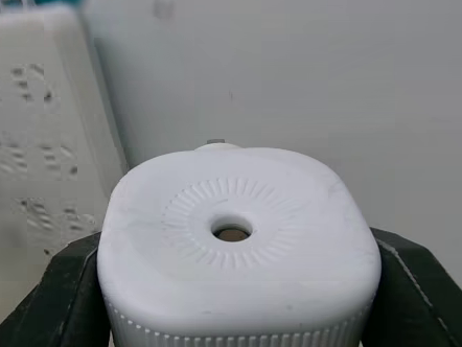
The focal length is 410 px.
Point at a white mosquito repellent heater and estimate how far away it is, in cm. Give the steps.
Pixel: (239, 259)
Edges: (101, 288), (375, 288)
Span in the image = 375 - 101 = 274 px
Real span ≈ 4.9 cm
Distance from the camera = focal length · real span / span in the image = 410 · 4.9 / 274 = 7.3 cm
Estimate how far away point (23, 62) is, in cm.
20.5
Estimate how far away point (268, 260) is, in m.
0.074
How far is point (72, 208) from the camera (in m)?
0.249
